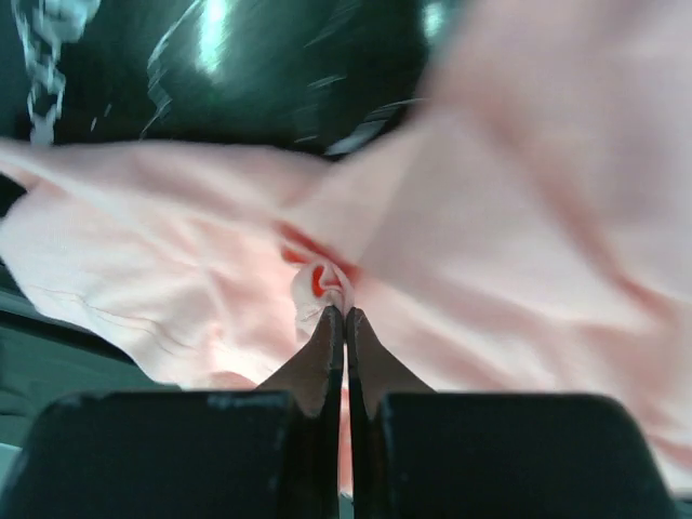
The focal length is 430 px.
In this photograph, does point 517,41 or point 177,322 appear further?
point 177,322

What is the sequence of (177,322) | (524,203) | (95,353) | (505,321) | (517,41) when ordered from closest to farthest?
1. (517,41)
2. (524,203)
3. (505,321)
4. (177,322)
5. (95,353)

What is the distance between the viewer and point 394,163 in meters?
0.17

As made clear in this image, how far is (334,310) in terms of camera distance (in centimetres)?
14.3

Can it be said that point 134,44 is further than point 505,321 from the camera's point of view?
No

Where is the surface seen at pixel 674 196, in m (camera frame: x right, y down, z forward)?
(0.128, -0.027, 0.166)

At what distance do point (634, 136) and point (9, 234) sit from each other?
0.879 feet

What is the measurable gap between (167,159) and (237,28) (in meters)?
0.06

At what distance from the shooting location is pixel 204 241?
190 millimetres

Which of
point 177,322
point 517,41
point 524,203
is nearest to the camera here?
point 517,41

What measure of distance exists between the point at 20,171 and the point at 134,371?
5.01 inches

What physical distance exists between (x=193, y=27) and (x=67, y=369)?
0.705ft

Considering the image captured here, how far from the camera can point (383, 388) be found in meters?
0.08

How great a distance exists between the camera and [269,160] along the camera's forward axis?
0.17m

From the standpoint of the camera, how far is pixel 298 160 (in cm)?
17.3

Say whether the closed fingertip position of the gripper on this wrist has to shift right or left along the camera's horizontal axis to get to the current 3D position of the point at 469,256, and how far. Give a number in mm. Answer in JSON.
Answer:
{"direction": "right", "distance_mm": 53}

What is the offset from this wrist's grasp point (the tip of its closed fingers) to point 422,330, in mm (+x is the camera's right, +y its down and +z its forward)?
(36, 12, 53)

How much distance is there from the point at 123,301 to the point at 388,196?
0.472 ft

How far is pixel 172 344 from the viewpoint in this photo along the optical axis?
22.2 cm

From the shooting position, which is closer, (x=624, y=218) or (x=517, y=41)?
(x=517, y=41)

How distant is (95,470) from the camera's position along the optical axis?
3.1 cm

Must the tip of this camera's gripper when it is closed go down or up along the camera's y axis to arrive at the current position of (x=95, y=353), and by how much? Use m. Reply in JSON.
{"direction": "down", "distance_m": 0.033}

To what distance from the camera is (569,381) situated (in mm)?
210

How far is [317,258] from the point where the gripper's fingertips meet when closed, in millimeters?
45

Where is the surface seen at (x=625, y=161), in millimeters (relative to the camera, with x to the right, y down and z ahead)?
(107, -40, 163)

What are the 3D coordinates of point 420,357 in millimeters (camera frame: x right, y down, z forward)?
(34, 46, 210)

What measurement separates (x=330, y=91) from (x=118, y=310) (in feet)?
0.51
